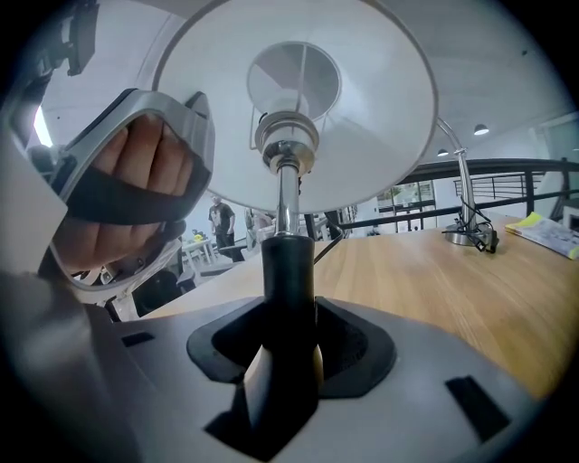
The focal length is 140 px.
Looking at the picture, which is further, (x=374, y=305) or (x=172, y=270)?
(x=172, y=270)

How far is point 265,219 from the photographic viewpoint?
89.91 inches

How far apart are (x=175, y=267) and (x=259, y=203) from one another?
3.323 feet

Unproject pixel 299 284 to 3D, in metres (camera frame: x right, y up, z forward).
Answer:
(0.007, -0.036, 0.087)

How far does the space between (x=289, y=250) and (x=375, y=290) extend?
0.212 meters

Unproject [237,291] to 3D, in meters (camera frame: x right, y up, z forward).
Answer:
(-0.131, -0.154, 0.314)

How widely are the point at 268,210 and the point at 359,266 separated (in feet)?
0.867

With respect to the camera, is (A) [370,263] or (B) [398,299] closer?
(B) [398,299]

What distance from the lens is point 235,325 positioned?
0.063 m

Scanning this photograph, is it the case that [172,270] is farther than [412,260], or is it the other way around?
[172,270]

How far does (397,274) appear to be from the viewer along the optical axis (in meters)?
0.225

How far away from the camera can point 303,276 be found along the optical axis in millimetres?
89

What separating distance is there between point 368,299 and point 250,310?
199 millimetres

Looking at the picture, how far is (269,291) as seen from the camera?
0.089 m

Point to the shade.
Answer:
(362, 108)

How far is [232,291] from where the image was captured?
317mm

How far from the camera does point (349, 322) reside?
0.200 feet

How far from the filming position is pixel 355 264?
31.9 cm
